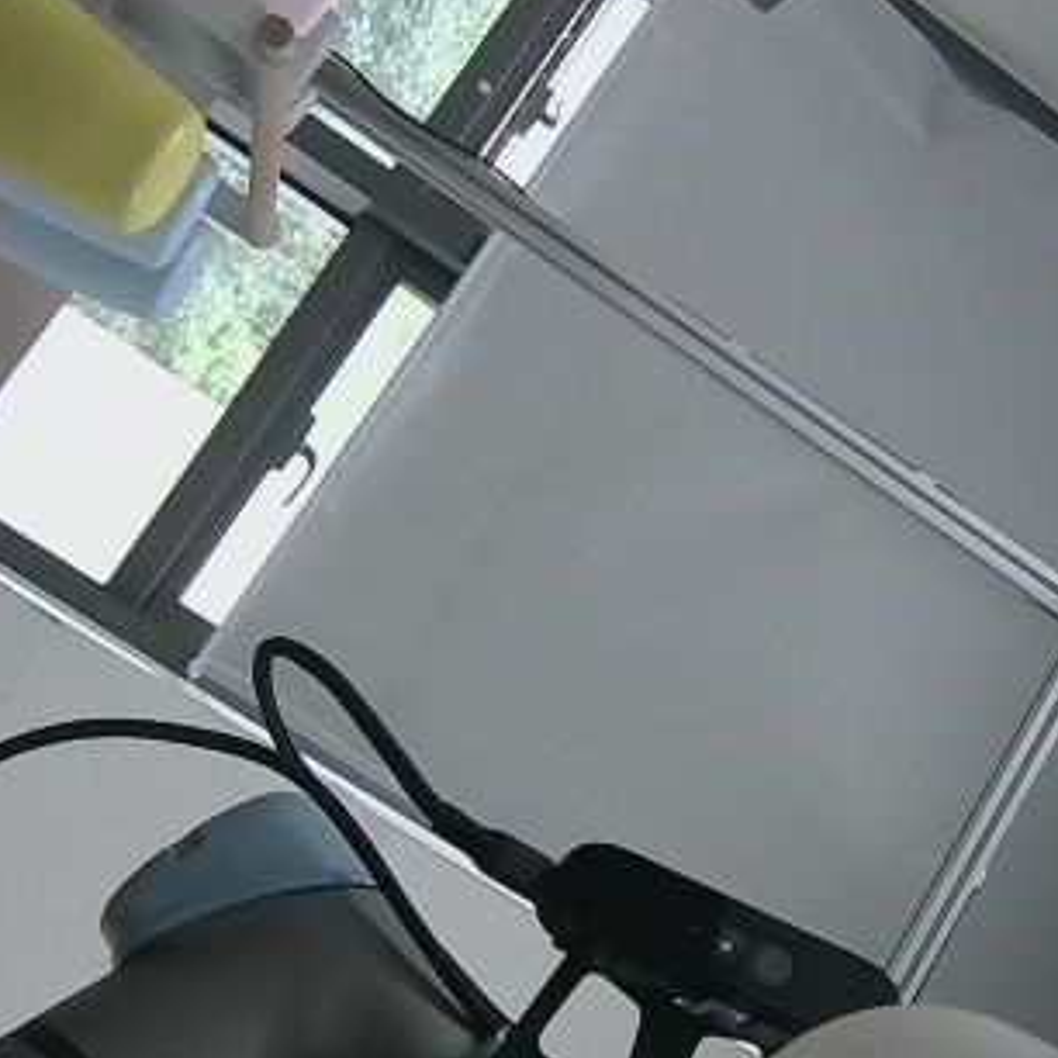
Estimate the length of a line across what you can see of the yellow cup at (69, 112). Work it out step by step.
Real span ≈ 6.4 cm
Edge pixels: (32, 184), (110, 33)
Span in pixels = √((110 - 32)² + (184 - 33)²) = 170 px
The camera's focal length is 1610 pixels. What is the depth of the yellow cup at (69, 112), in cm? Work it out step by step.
Depth = focal length × real span / span in pixels = 1610 × 6.4 / 170 = 60.6 cm
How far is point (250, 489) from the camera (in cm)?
272.7
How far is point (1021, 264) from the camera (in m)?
2.936
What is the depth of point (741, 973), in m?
0.388
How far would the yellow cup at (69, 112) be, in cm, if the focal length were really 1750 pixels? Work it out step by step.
Depth = focal length × real span / span in pixels = 1750 × 6.4 / 170 = 65.9 cm
